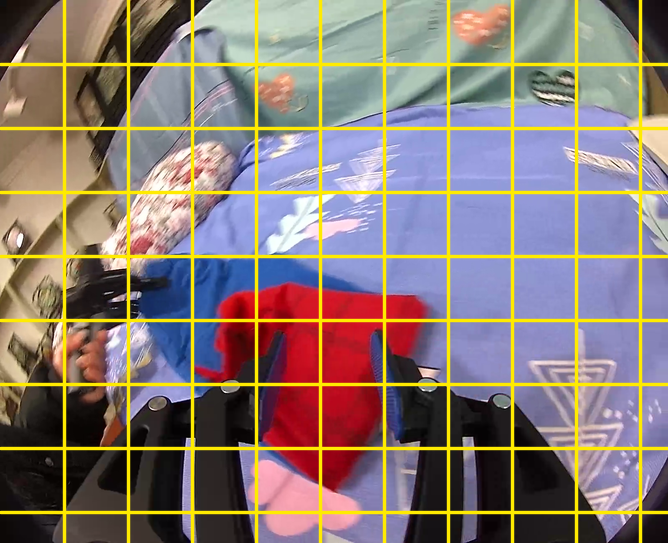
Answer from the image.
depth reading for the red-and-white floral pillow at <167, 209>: 60.8 cm.
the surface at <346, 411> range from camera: 14.8 cm.
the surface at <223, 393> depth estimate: 7.1 cm.
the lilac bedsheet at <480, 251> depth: 23.1 cm.
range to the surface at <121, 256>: 51.1 cm.
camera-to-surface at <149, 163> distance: 102.0 cm.
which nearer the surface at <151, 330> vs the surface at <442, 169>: The surface at <151, 330>.
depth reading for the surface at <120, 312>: 30.1 cm.
